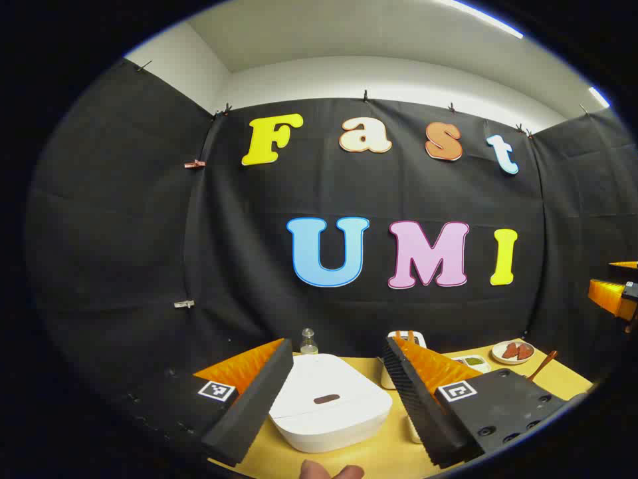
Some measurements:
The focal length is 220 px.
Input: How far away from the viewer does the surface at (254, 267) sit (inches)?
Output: 34.2 inches
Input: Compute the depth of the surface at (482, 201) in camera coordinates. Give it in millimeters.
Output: 736 millimeters
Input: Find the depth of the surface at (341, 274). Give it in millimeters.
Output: 837 millimeters
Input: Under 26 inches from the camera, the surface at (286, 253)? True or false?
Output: false
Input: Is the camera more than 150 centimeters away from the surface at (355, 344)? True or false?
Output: false
